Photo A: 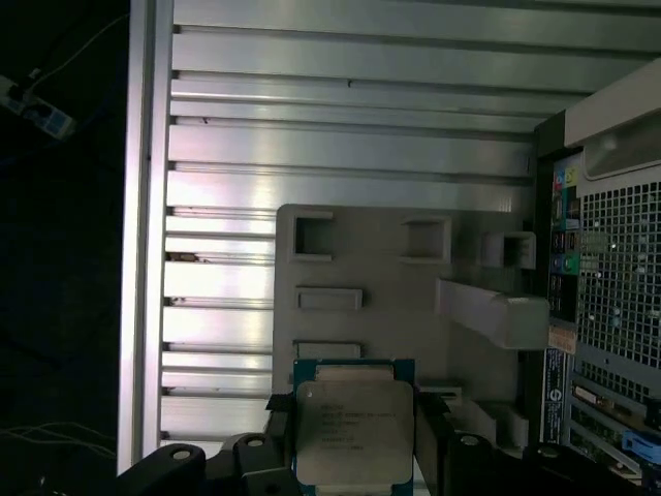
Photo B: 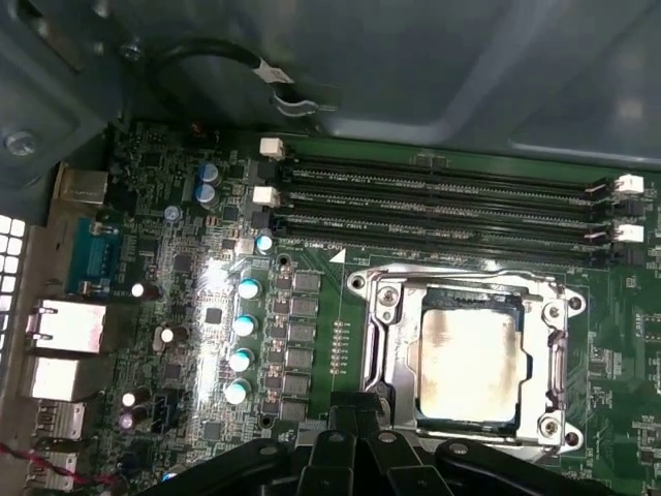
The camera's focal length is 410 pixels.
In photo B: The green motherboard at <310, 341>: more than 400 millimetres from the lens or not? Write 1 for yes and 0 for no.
0
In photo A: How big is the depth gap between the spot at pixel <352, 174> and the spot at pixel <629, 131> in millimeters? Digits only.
88
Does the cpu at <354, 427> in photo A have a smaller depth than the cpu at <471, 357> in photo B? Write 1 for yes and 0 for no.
1
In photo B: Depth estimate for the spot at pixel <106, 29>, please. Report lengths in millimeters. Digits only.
119
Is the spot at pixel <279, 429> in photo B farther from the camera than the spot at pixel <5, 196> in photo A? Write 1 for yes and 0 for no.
0
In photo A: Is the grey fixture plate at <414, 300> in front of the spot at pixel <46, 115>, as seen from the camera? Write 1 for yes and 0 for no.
1
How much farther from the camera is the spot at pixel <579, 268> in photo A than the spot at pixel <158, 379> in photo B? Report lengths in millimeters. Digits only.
141
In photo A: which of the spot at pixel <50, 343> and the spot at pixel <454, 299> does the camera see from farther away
spot at pixel <50, 343>
